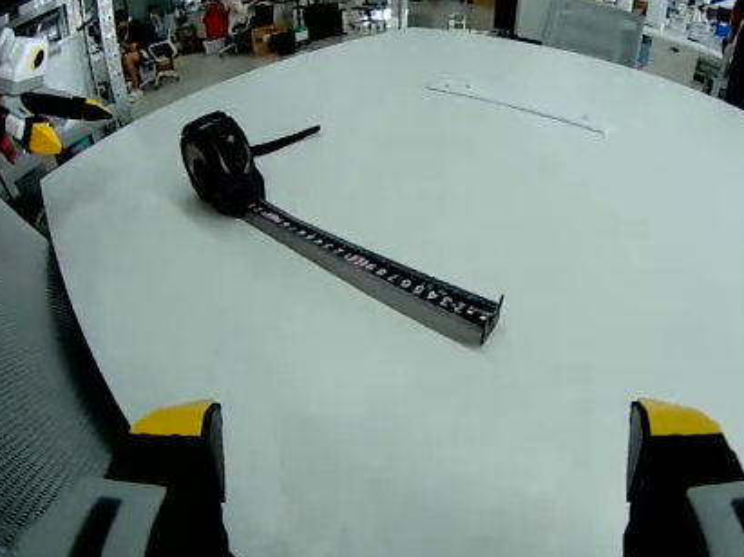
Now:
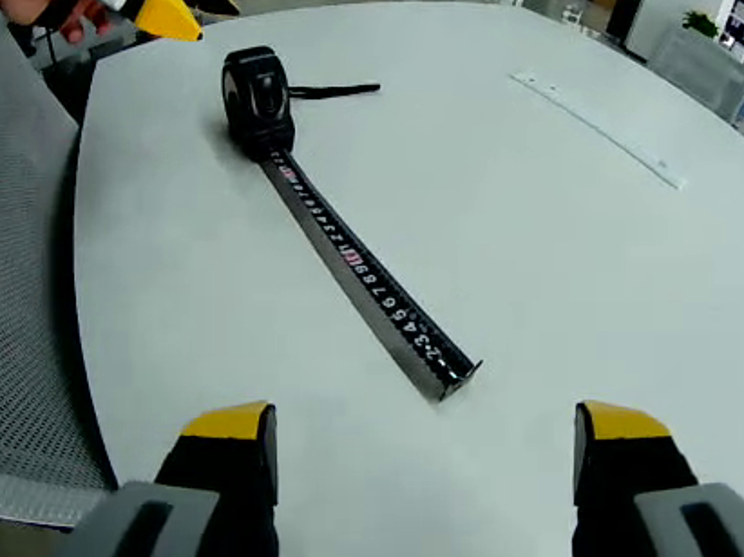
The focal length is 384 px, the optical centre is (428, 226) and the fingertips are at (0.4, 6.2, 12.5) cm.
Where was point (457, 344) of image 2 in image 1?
[475, 293]
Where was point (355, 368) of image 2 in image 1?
[391, 349]
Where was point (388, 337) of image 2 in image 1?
[416, 311]
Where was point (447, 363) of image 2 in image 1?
[474, 310]
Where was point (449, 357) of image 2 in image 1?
[475, 304]
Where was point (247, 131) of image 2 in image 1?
[219, 192]
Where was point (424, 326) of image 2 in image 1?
[443, 290]
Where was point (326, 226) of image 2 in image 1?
[325, 246]
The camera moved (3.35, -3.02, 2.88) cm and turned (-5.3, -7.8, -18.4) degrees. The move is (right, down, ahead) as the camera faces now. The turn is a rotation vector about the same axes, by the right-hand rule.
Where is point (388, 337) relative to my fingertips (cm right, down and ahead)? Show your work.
Same point in image 1: (416, 311)
Lens distortion: small
With the camera's turn undone = (416, 311) rotated by (5.3, 7.8, 18.4) degrees = (447, 275)
Parallax in y = 275 - 337 = -62 px
Pixels from centre = 275 - 226 = 49 px
Depth = (focal length * move down - pixels from centre * move ahead) / parallax = (384 * (-3.02) - 49 * 2.88) / (-62) = (-1159.68 - 141.12) / (-62) = -1300.8 / (-62) = 21.0 cm
Right of the camera: about -2.3 cm
Down from the camera: about 6.3 cm
From the fingertips = (right, down, depth) - fingertips = (-2.3, 6.3, 21.0) - (0.4, 6.2, 12.5) = (-2.7, 0.1, 8.5) cm
Would closing now pinch that exact spot? no
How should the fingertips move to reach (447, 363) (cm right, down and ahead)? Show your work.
Same point in image 1: (474, 310)
Lens distortion: small
With the camera's turn undone = (474, 310) rotated by (5.3, 7.8, 18.4) degrees = (502, 294)
Parallax in y = 294 - 363 = -69 px
Pixels from centre = 294 - 226 = 68 px
Depth = (focal length * move down - pixels from centre * move ahead) / parallax = (384 * (-3.02) - 68 * 2.88) / (-69) = (-1159.68 - 195.84) / (-69) = -1355.52 / (-69) = 19.6 cm
Right of the camera: about 1.0 cm
Down from the camera: about 7.4 cm
From the fingertips = (right, down, depth) - fingertips = (1.0, 7.4, 19.6) - (0.4, 6.2, 12.5) = (0.6, 1.2, 7.1) cm
Would closing now pinch that exact spot? no
